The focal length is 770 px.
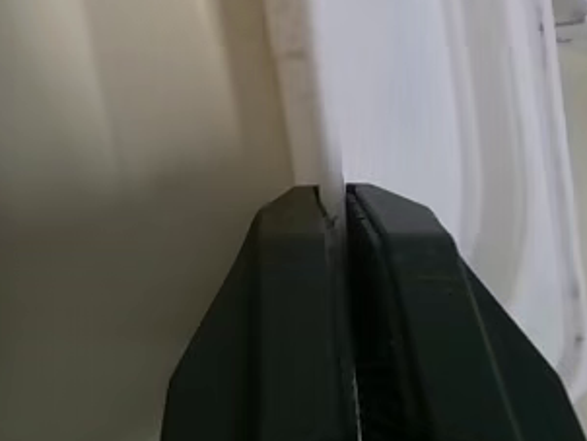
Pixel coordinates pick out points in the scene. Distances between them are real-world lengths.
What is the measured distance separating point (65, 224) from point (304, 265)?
29 millimetres

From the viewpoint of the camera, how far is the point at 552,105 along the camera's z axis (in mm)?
182

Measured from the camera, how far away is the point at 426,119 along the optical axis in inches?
5.56

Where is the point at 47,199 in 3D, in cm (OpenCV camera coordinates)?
(-2.7, -0.2, 8.4)

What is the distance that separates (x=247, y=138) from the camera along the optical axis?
0.347 ft

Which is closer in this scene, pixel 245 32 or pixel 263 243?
pixel 263 243

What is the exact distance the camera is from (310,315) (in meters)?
0.068

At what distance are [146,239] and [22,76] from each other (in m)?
0.025

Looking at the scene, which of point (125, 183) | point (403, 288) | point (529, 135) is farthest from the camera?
point (529, 135)

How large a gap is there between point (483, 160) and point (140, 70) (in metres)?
0.084

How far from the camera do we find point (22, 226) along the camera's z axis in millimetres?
81

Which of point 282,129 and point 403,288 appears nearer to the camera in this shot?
point 403,288

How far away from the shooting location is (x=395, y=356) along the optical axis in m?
0.066

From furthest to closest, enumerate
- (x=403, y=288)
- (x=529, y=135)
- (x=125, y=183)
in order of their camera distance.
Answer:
(x=529, y=135)
(x=125, y=183)
(x=403, y=288)

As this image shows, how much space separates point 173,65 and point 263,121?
0.016 metres

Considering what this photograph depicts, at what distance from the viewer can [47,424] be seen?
81 millimetres

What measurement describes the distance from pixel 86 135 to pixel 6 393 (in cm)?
3.0

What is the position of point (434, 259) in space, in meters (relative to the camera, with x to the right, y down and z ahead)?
(0.014, 0.004, 0.075)

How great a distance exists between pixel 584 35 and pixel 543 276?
6.9 cm

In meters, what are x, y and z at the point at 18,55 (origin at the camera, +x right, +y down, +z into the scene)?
(-0.030, -0.018, 0.082)

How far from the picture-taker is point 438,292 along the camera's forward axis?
0.071m

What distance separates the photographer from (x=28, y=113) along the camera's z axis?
83 mm
